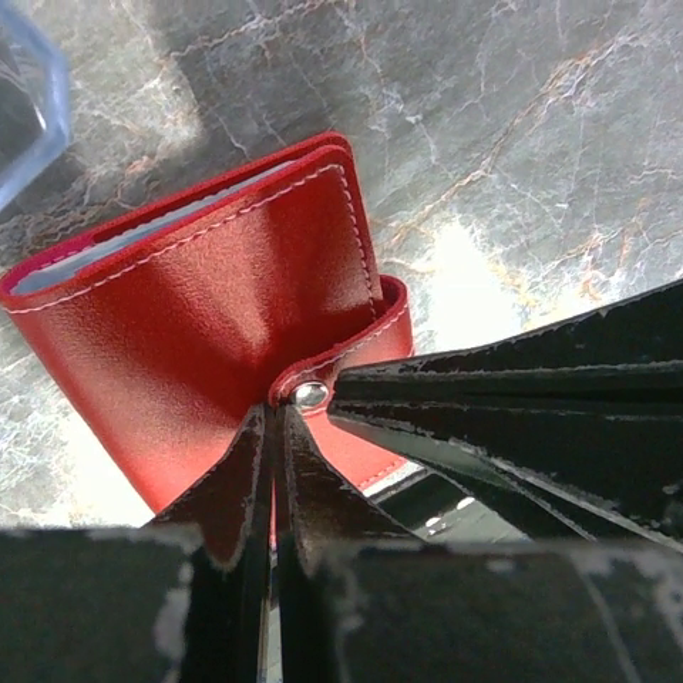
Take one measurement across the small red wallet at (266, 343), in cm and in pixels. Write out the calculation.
True size ≈ 8.0 cm
Endpoints: (84, 418), (403, 287)
Apparent size = √((403 - 84)² + (418 - 287)²) = 345 px
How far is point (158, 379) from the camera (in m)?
0.133
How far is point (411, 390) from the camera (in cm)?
11.7
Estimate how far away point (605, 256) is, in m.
0.195
